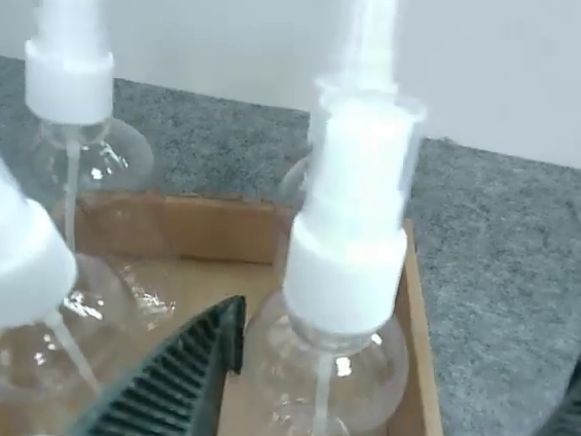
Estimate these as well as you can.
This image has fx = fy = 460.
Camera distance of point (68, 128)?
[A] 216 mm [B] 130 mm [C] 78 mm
B
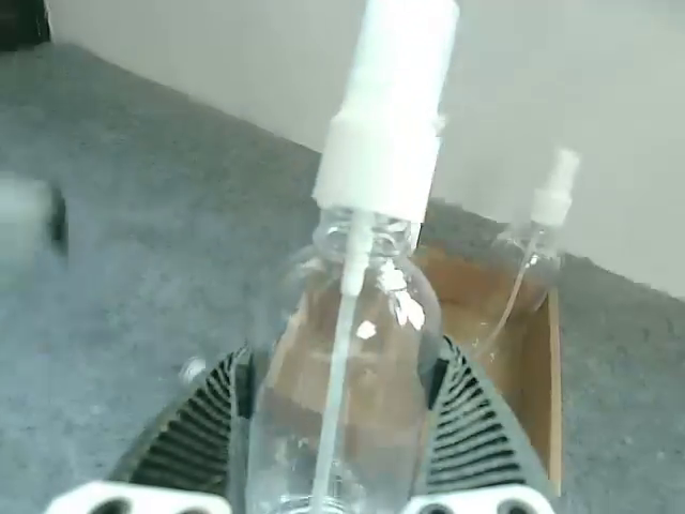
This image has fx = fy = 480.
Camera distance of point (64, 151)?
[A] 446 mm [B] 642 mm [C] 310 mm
A
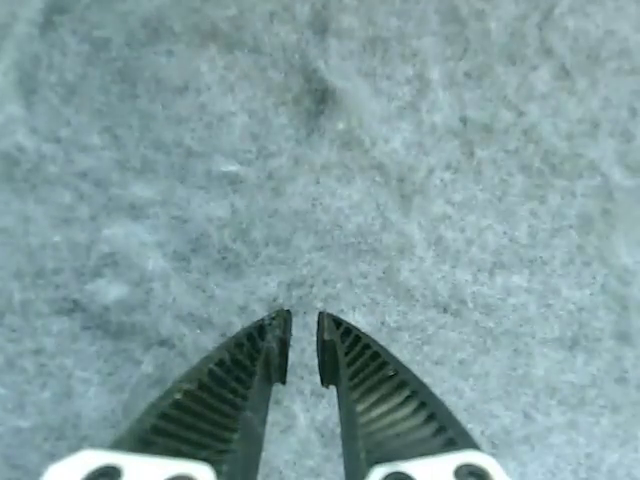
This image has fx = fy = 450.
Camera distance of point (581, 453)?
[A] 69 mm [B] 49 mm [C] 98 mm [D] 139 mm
D
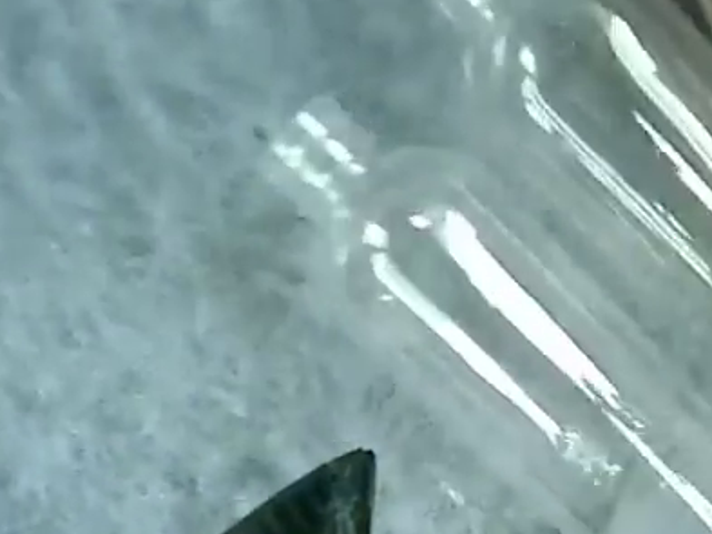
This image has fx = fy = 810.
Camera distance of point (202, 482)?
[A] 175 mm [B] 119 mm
A
